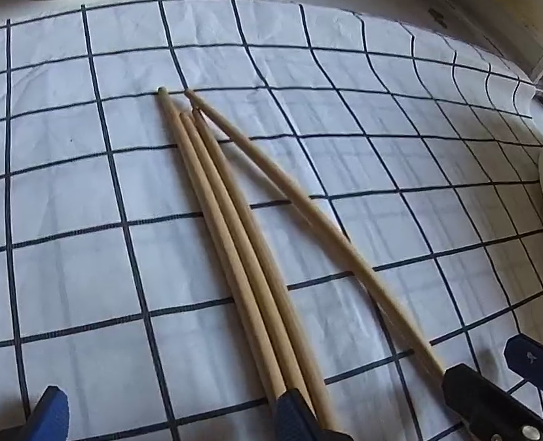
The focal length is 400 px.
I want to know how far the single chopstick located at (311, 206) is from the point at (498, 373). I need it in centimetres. 12.6
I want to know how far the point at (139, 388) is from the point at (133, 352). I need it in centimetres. 1.3
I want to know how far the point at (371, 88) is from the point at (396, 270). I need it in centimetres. 13.9
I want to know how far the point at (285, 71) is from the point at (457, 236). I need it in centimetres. 13.8
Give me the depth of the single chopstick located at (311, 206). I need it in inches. 7.0
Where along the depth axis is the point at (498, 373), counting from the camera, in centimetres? 17.0
